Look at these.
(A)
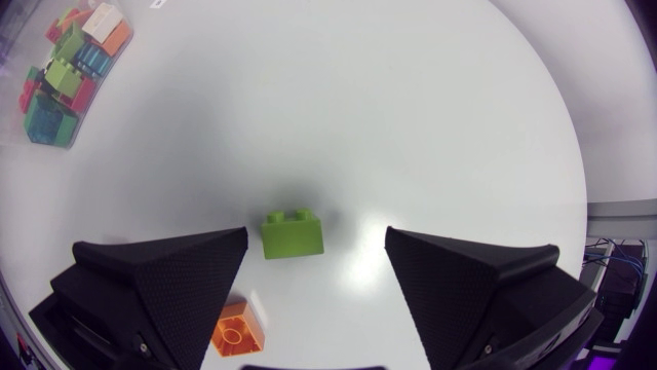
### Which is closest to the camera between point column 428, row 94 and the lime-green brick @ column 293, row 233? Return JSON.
{"answer": "lime-green brick @ column 293, row 233"}

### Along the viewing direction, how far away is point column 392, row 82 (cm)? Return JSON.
{"answer_cm": 16.6}

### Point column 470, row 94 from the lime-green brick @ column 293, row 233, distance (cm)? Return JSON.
{"answer_cm": 19.6}

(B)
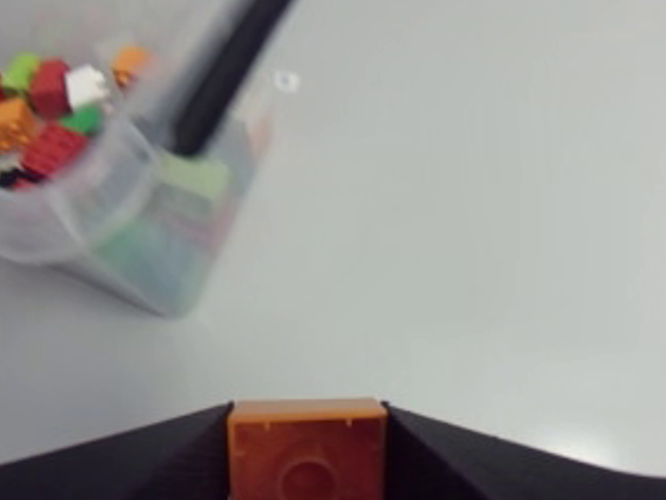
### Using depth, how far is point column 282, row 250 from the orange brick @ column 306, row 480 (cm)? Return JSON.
{"answer_cm": 21.3}

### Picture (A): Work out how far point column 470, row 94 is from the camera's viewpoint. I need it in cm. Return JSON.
{"answer_cm": 17.6}

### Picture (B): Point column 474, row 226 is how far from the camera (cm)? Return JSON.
{"answer_cm": 30.8}

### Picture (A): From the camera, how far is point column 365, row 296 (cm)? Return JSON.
{"answer_cm": 14.9}

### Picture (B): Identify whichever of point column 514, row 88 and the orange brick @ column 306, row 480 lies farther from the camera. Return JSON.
{"answer": "point column 514, row 88"}

